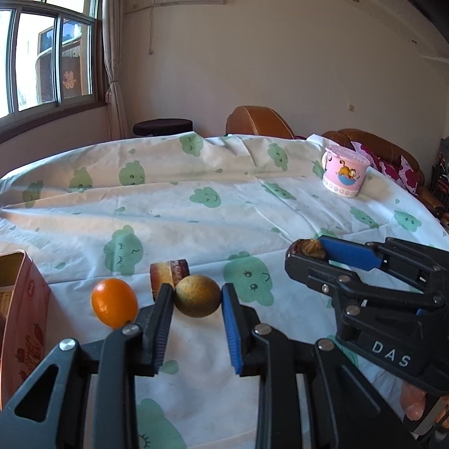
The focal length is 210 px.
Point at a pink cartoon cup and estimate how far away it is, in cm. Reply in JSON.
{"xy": [345, 167], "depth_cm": 30.9}
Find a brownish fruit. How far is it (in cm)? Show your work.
Position in the image: (198, 293)
Edge pixels: (174, 296), (220, 296)
Size in the image = 220 - 174 = 46 px
Actual size ≈ 2.5 cm
Distance from the camera = focal length * actual size / size in the image = 210 * 2.5 / 46 = 11.4 cm
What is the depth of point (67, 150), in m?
1.365
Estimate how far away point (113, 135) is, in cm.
196.0
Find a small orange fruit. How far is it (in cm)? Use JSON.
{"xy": [113, 298], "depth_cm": 13.6}
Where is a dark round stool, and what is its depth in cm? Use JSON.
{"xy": [159, 126], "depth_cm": 173.2}
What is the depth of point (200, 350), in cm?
13.5
